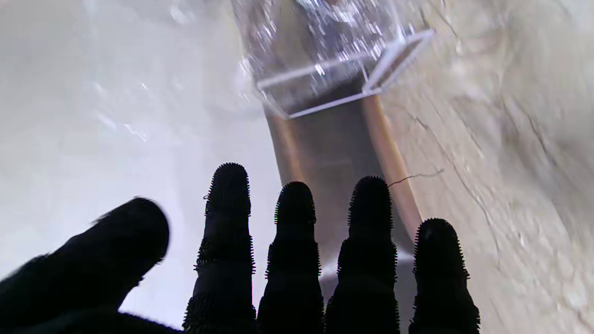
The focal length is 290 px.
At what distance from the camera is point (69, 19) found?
0.707 m

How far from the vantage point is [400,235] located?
1.595ft

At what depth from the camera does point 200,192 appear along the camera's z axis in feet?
1.724

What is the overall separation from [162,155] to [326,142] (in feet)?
1.037

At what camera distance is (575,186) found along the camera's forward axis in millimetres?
157

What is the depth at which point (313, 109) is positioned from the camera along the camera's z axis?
1.768 feet

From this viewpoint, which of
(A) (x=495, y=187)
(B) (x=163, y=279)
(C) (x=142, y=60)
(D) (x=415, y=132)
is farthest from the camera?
(C) (x=142, y=60)

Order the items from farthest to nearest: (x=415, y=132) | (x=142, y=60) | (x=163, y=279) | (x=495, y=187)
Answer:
(x=142, y=60)
(x=163, y=279)
(x=415, y=132)
(x=495, y=187)

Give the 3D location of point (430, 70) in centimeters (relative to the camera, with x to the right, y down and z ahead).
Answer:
(13.4, -9.7, 29.1)

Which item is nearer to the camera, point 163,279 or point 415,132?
point 415,132

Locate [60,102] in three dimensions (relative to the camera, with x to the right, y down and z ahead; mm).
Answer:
(-520, -142, 625)

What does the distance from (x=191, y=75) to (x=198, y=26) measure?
0.415ft

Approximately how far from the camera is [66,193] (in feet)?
1.820

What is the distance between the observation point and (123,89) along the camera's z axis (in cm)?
61.1

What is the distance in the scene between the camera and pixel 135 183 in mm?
544

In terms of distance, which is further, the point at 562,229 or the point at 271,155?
the point at 271,155

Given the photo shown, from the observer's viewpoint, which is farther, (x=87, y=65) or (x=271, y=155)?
(x=87, y=65)

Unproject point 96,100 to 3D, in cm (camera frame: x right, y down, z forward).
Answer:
(-43.1, -14.3, 61.3)

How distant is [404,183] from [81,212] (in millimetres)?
597

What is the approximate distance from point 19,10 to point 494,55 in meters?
1.089

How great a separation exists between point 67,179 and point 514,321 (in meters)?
0.733

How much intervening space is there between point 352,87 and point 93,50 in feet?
1.974

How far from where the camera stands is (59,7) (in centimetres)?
72.6
